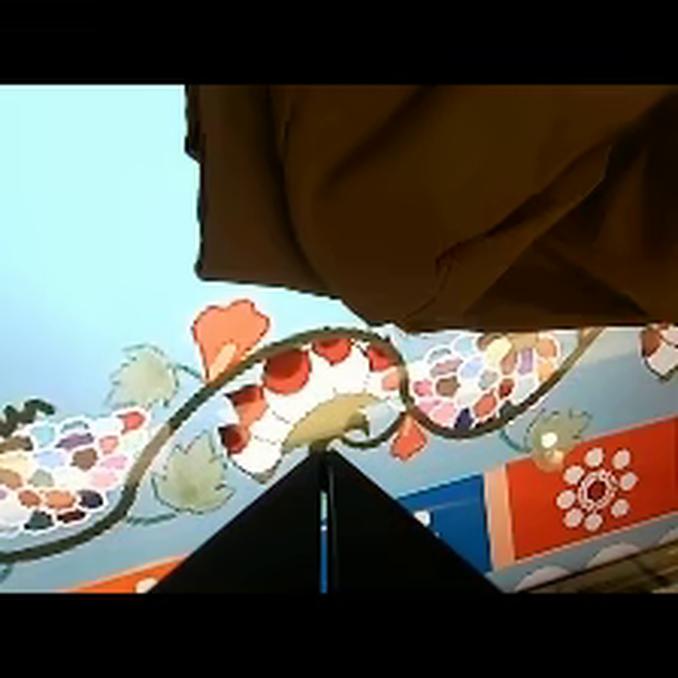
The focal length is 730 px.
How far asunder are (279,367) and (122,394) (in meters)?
0.08

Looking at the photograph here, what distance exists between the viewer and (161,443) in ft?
1.25

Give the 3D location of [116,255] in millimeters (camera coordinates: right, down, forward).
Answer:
(-95, -45, 346)

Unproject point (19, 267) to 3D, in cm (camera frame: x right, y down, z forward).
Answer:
(-13.7, -3.9, 33.7)

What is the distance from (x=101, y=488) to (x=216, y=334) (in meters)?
0.10

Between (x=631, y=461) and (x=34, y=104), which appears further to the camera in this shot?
(x=631, y=461)

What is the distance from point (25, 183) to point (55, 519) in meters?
0.17

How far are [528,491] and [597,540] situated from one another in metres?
0.07

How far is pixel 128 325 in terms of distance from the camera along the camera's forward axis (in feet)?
1.17

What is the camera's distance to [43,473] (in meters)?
0.37

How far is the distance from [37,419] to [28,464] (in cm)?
2.5

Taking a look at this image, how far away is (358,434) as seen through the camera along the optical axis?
40.3cm

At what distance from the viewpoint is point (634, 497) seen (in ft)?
1.50

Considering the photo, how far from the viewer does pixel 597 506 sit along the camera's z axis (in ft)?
1.49

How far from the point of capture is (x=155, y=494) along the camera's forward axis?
0.39 metres

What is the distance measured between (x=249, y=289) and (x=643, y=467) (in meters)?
0.27

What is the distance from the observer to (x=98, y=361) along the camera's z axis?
360mm

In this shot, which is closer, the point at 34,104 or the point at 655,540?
the point at 34,104

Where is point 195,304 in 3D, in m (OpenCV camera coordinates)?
(-0.060, -0.023, 0.362)

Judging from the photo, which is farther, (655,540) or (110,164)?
(655,540)

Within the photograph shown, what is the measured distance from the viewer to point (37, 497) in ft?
1.23
